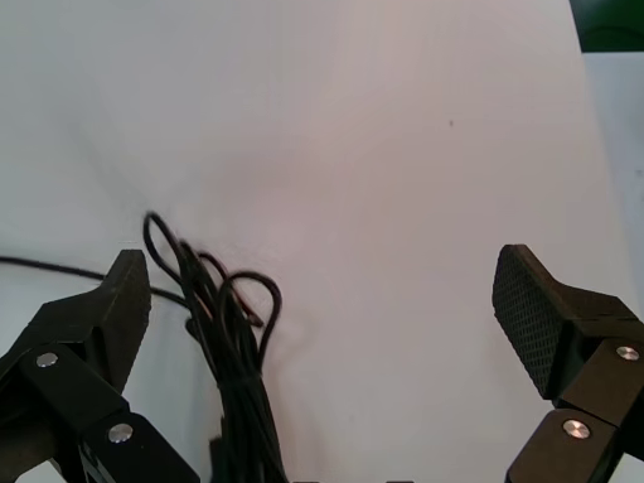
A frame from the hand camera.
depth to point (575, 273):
12.2 inches
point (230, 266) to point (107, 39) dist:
5.9 inches
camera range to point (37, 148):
11.0 inches
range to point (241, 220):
11.3 inches
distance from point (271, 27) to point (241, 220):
4.7 inches
